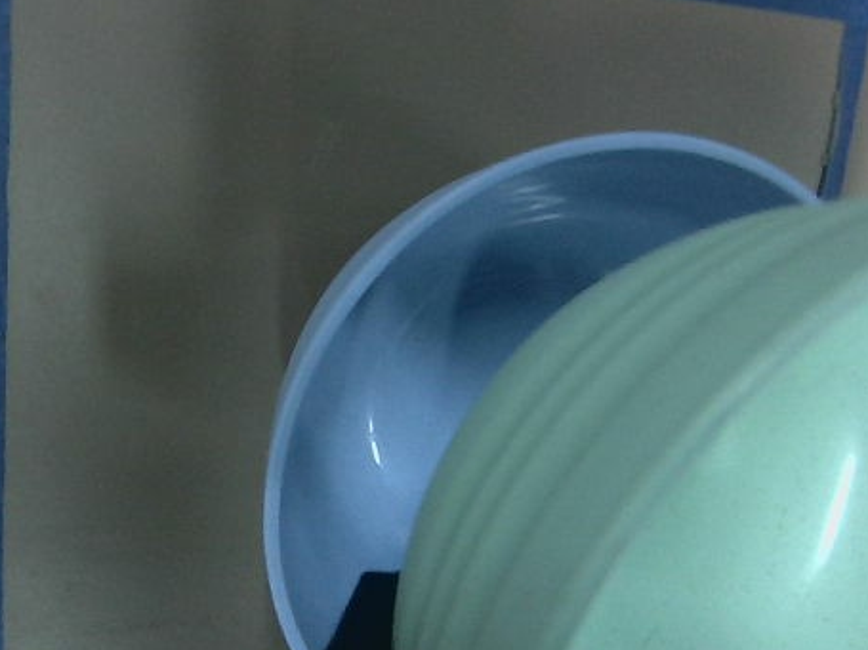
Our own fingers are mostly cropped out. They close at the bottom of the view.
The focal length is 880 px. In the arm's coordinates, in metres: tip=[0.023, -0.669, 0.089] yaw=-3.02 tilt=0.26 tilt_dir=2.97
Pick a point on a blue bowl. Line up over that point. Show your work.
Blue bowl: at (390, 420)
Going straight down, the gripper lands at: (326, 497)
Offset right in the image ≈ 0.021 m
Offset up in the image ≈ 0.014 m
Image right, in the arm's axes = (cos(yaw), sin(yaw)) = (cos(-3.02), sin(-3.02)) = (-0.993, -0.121)
Image up, in the arm's axes = (-sin(yaw), cos(yaw)) = (0.121, -0.993)
Move = offset right × image right + offset up × image up = 0.021 × (-0.993, -0.121) + 0.014 × (0.121, -0.993) = (-0.019, -0.016) m
Target = tip + move = (0.023, -0.669) + (-0.019, -0.016) = (0.004, -0.685) m
Length of the move = √((-0.019)² + (-0.016)²) = 0.025 m
Lined up to begin with (within 0.02 m)? 0.025 ≥ 0.02, so no
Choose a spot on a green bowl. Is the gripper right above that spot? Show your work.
Green bowl: at (710, 498)
Going straight down, the gripper lands at: (326, 497)
Offset right in the image ≈ 0.063 m
Offset up in the image ≈ 0.016 m
Image right, in the arm's axes = (cos(yaw), sin(yaw)) = (cos(-3.02), sin(-3.02)) = (-0.993, -0.121)
Image up, in the arm's axes = (-sin(yaw), cos(yaw)) = (0.121, -0.993)
Move = offset right × image right + offset up × image up = 0.063 × (-0.993, -0.121) + 0.016 × (0.121, -0.993) = (-0.061, -0.024) m
Target = tip + move = (0.023, -0.669) + (-0.061, -0.024) = (-0.038, -0.693) m
Length of the move = √((-0.061)² + (-0.024)²) = 0.066 m
Lined up (within 0.02 m)? 0.066 ≥ 0.02, so no
